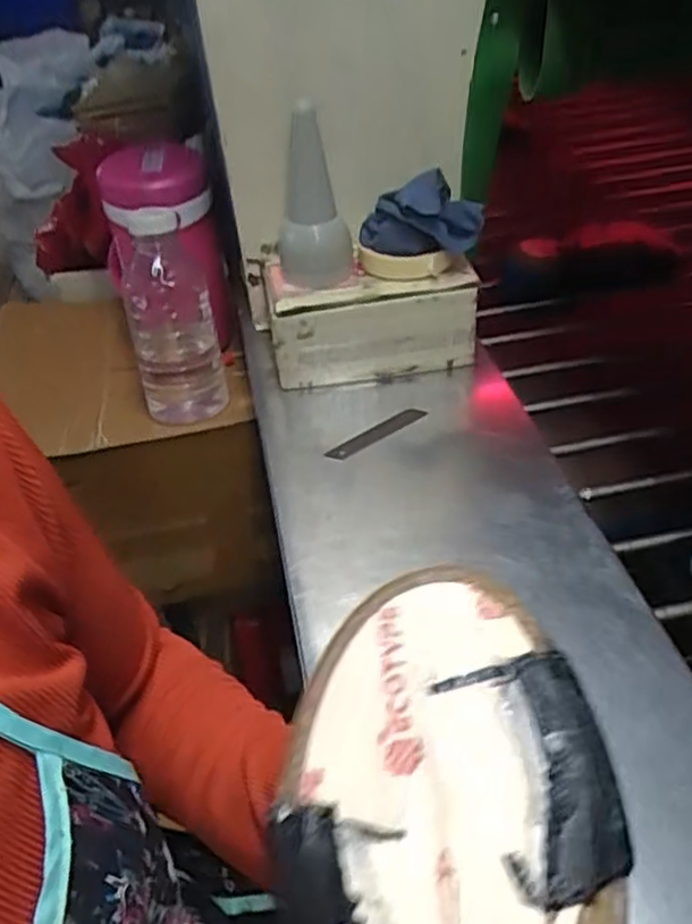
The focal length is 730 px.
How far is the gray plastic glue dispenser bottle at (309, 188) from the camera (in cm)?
64.1
